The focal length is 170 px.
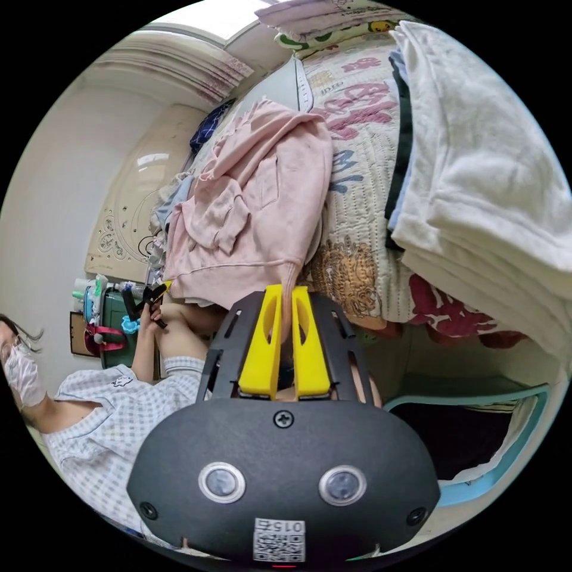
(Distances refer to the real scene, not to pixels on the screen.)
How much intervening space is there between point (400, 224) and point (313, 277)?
0.197 m

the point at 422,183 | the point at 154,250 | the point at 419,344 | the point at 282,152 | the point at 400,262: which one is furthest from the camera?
the point at 154,250

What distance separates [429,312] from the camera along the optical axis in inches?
8.39

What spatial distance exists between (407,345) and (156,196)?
2789 millimetres

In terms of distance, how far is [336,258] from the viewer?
0.300 m

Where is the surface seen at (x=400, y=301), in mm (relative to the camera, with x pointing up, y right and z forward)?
(-17, 189, 242)

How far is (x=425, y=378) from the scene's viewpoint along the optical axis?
0.642 m

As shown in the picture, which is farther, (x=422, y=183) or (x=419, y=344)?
(x=419, y=344)

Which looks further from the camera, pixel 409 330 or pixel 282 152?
pixel 409 330

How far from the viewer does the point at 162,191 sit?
1.302 m

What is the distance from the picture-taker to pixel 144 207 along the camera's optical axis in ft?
4.697

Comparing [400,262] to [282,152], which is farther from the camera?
[282,152]

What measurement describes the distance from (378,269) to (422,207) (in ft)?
0.393

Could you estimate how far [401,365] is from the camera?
0.734 meters

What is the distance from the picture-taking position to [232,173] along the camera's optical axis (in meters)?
0.488

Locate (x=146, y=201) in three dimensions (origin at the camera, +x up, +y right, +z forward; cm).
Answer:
(108.8, -169.3, 143.9)

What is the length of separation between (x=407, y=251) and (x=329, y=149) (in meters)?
0.297

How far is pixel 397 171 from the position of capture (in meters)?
0.197

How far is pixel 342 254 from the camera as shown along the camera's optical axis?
29.2cm

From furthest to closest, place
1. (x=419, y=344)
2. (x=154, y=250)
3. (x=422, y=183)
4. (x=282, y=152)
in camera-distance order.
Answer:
1. (x=154, y=250)
2. (x=419, y=344)
3. (x=282, y=152)
4. (x=422, y=183)

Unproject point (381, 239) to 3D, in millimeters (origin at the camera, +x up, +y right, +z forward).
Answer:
(85, 155, 243)

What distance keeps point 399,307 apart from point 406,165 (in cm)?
23.2

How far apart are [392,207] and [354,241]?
0.090m
